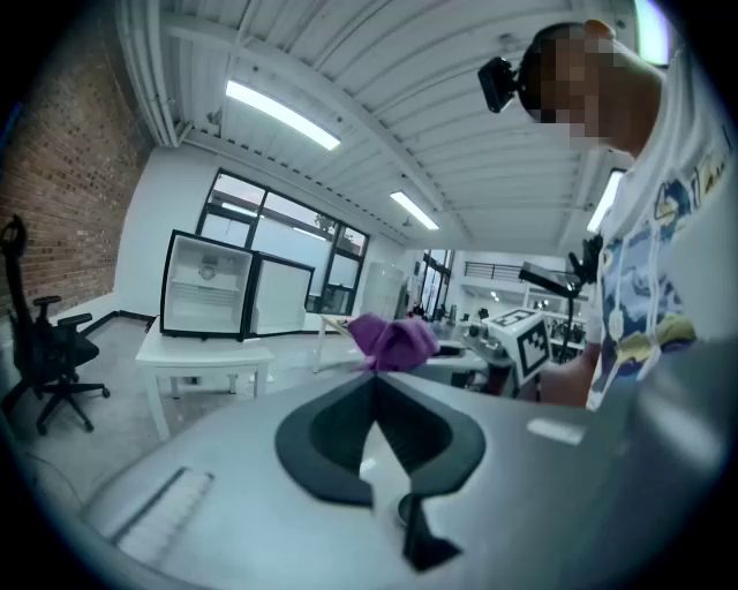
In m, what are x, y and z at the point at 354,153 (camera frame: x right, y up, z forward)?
(-0.190, 1.737, 1.888)

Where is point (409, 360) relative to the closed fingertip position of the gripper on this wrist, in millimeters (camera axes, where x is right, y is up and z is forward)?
(34, -20, 61)

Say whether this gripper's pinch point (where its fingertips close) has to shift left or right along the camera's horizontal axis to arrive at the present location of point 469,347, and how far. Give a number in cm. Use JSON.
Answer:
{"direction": "right", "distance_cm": 12.5}

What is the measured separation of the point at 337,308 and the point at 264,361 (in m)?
3.250

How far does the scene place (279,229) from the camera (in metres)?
2.829

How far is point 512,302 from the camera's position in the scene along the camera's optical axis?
330.1cm

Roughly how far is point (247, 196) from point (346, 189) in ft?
5.587

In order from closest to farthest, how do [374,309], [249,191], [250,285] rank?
[250,285] < [249,191] < [374,309]

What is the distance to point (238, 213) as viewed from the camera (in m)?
2.307

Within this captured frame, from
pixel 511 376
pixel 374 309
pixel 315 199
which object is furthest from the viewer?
pixel 374 309

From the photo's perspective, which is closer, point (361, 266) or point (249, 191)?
point (249, 191)

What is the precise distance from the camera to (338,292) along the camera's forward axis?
389.3 centimetres

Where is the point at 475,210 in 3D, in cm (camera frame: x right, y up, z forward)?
(167.1, 125.5, 236.0)

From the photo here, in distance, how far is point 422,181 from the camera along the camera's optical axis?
188.3cm

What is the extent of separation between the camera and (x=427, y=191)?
2.052m

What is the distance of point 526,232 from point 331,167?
342.3 cm

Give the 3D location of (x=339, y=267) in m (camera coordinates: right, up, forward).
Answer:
(-0.665, 0.488, 3.821)

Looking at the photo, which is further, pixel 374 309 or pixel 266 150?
pixel 374 309

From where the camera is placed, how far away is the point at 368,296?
3.773m

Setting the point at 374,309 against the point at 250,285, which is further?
the point at 374,309

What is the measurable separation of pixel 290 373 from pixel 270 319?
136.1 centimetres

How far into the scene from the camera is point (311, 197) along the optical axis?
9.562 ft

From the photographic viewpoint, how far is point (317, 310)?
3639 millimetres

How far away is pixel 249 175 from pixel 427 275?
13.905 ft

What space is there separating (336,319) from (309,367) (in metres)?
0.840

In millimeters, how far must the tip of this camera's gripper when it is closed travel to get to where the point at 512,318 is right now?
192

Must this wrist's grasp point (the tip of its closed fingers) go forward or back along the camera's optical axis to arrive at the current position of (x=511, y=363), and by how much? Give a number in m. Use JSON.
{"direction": "forward", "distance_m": 0.039}
